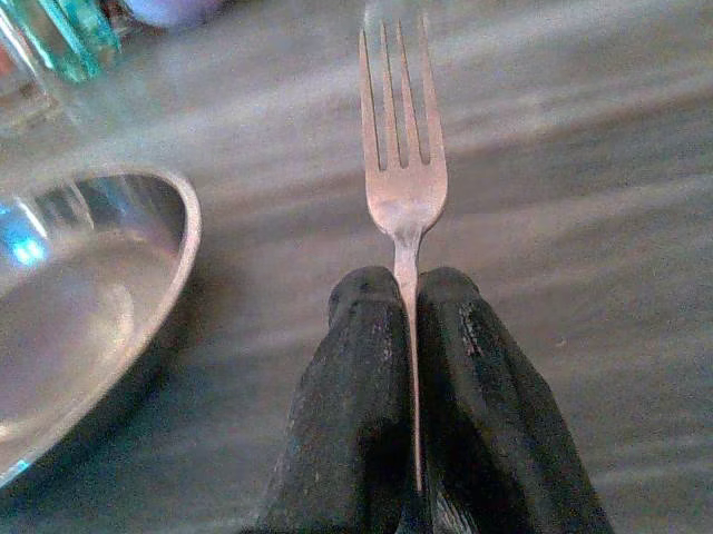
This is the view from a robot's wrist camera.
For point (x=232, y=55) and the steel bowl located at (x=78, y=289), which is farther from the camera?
point (x=232, y=55)
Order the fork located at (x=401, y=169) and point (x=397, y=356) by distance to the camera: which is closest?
point (x=397, y=356)
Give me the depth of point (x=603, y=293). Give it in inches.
5.0 in
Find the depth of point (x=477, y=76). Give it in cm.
23.6 cm
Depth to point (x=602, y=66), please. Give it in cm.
21.1 cm
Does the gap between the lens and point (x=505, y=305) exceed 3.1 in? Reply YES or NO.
YES
